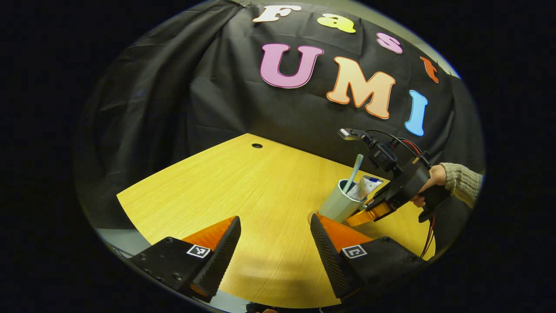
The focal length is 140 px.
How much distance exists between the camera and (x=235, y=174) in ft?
1.342

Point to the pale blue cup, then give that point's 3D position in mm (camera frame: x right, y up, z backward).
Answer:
[336,204], at (123, -105, -265)

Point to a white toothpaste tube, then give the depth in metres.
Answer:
[364,187], 0.227 metres

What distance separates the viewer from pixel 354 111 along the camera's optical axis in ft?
1.891

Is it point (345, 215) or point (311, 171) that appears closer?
point (345, 215)

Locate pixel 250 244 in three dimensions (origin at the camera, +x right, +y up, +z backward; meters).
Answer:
(-0.053, -0.178, -0.214)

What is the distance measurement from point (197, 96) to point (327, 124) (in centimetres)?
72.6

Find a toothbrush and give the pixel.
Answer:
[357,163]

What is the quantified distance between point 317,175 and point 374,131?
0.422 meters

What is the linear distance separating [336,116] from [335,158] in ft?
0.838

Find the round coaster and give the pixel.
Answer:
(310, 216)

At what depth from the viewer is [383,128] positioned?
22.20 inches

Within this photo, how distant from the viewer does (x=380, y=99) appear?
502mm

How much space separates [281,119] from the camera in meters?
0.688

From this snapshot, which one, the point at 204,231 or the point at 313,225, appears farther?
the point at 313,225

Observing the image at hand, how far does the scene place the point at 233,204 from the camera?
0.983ft

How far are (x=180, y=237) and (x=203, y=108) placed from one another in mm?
725

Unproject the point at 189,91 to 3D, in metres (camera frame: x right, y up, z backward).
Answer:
(-0.514, 0.453, -0.582)

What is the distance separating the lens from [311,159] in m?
0.682

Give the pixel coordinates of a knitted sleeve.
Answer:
(460, 187)

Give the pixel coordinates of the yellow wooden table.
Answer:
(243,187)

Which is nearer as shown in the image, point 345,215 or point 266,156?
point 345,215

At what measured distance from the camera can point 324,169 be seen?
0.603m
